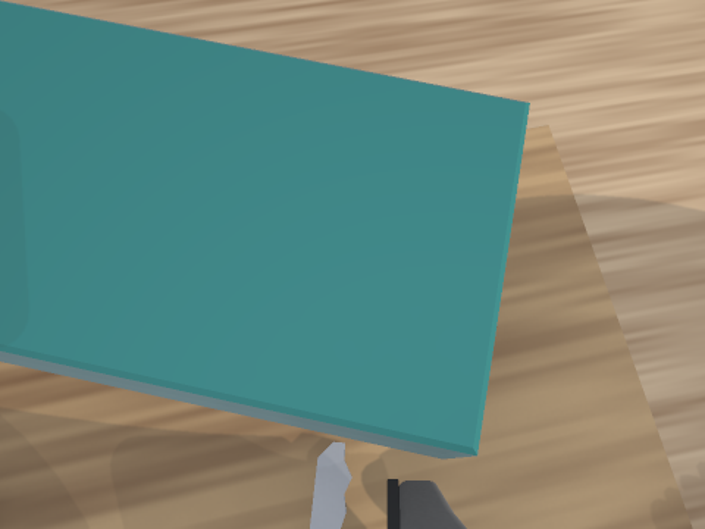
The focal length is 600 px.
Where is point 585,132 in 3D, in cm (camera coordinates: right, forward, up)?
(5.3, 13.6, 3.0)

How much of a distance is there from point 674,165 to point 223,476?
0.12m

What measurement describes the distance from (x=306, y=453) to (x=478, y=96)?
0.07m

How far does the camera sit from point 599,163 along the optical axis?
0.436ft

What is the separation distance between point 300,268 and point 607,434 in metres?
0.07

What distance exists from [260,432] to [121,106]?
0.207 feet

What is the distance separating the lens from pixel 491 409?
0.12m

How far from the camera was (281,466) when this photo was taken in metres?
0.11

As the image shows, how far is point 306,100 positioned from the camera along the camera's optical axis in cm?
9.5

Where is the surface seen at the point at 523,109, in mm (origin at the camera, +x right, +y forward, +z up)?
(27, 94, 24)

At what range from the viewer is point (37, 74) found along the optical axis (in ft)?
0.32

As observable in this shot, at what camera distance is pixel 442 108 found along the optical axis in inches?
3.70

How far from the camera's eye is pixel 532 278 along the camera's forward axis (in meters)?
0.12

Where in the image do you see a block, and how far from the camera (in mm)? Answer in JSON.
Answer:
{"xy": [207, 221], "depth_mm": 88}

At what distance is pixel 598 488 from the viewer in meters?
0.11
